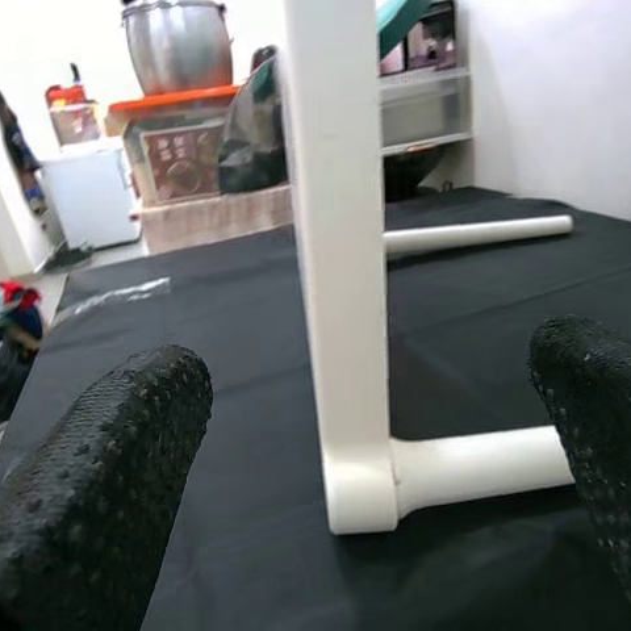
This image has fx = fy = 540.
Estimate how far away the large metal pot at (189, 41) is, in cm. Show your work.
Actual size ≈ 24.9 cm
Endpoints: (130, 49), (227, 37)
Size in the image = √((227 - 130)² + (49 - 37)²) = 98 px
Depth = focal length · actual size / size in the image = 540 · 24.9 / 98 = 137.2 cm
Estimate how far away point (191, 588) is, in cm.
28.0
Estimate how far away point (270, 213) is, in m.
1.45
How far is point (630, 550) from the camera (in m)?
0.07
